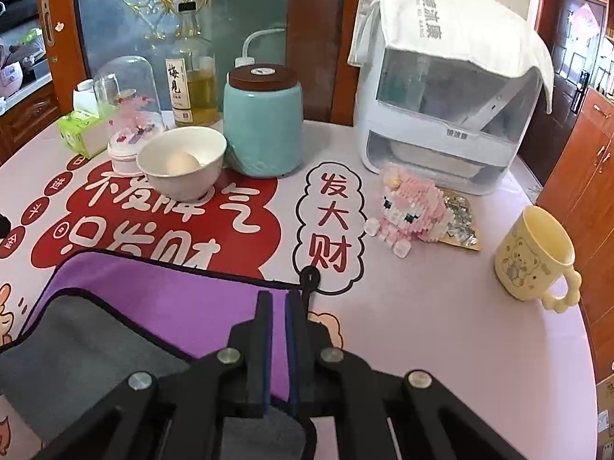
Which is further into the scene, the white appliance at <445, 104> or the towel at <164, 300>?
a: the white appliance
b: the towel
a: the white appliance
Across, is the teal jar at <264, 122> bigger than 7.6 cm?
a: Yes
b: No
a: Yes
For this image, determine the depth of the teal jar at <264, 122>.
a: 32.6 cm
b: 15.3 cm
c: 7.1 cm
a: 32.6 cm
